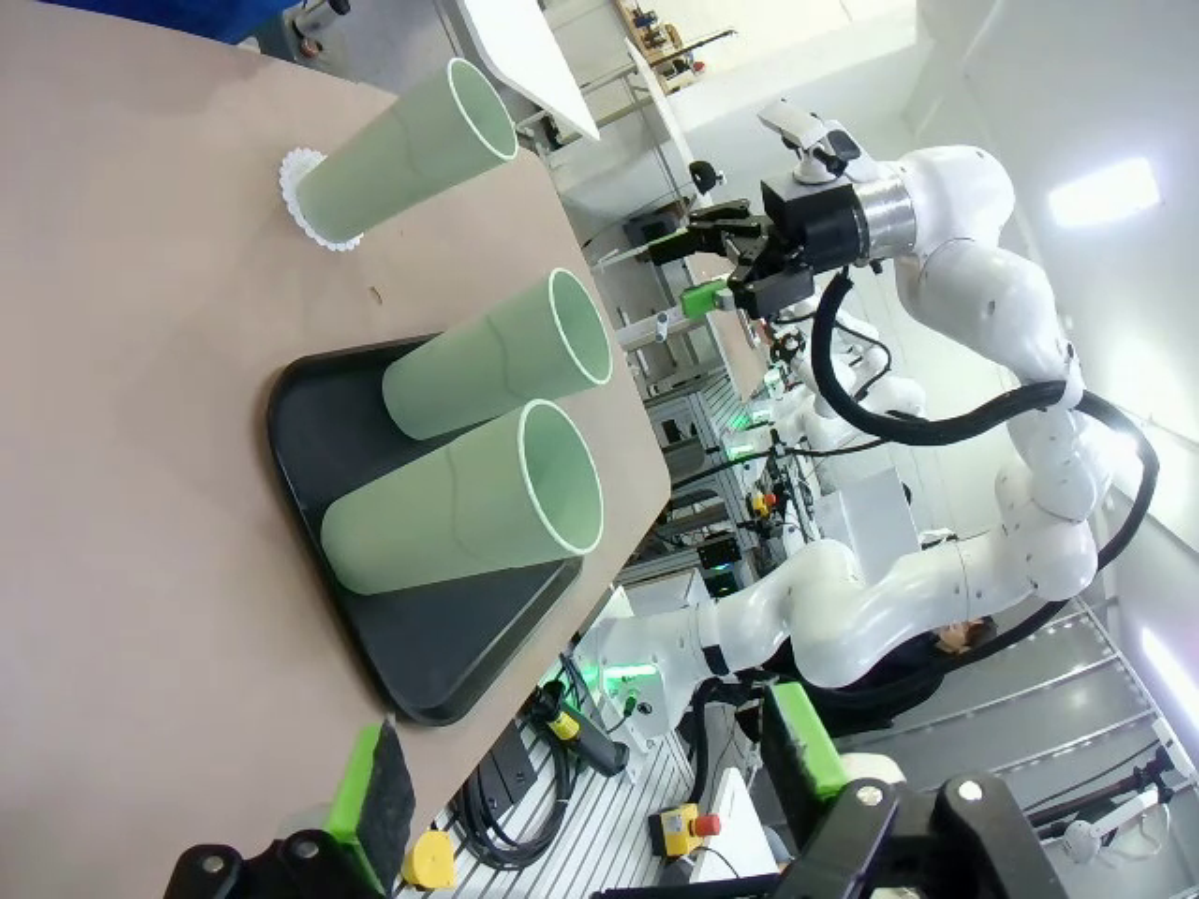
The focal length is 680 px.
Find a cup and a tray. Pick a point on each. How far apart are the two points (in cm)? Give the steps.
Cup: pixel (510, 497), depth ≈ 32.0 cm
Tray: pixel (435, 645), depth ≈ 44.3 cm
Gap in the image plane ≈ 13.0 cm
Depth gap = 44.3 - 32.0 = 12.3 cm
Total distance = √(gap in the image plane² + depth gap²) = √(13.0² + 12.3²) = 17.9 cm
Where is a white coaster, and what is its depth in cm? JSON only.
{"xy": [302, 160], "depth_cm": 43.7}
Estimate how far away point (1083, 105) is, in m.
2.22
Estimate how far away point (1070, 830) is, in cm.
93.6
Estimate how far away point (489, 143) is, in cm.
42.7
